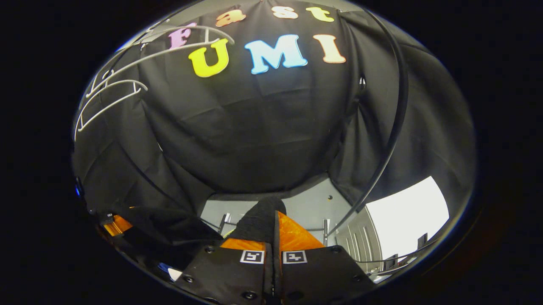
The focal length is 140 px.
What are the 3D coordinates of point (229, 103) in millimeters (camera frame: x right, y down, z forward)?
(-263, -357, 733)

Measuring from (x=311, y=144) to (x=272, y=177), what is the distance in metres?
0.423

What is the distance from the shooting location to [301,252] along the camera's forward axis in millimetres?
64

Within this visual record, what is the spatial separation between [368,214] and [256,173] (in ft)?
2.718

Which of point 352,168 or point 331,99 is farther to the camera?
point 352,168

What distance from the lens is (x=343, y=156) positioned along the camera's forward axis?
97.7 cm

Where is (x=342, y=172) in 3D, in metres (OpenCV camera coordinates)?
(0.584, 0.162, 1.024)

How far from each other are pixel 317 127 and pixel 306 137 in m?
0.116

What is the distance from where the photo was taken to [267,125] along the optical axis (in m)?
0.827

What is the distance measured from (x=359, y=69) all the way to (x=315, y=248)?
0.974 m

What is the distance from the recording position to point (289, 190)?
47.04 inches

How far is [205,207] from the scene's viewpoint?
1119mm

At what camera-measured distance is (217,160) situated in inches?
36.91

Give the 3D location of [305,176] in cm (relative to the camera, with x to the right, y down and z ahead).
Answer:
(27.5, 20.1, 111.9)

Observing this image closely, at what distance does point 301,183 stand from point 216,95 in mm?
1037

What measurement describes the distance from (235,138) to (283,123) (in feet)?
1.089

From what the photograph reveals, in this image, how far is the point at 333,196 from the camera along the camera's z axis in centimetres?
104.4

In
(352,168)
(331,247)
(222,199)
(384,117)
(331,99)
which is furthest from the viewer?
(222,199)

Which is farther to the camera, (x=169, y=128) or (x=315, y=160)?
(x=315, y=160)

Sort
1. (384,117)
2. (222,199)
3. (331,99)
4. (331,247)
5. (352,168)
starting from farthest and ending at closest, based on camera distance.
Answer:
(222,199) > (352,168) > (331,99) > (384,117) > (331,247)

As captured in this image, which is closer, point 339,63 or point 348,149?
point 339,63

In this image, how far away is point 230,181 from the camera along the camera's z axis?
3.467ft

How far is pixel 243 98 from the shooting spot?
723 millimetres
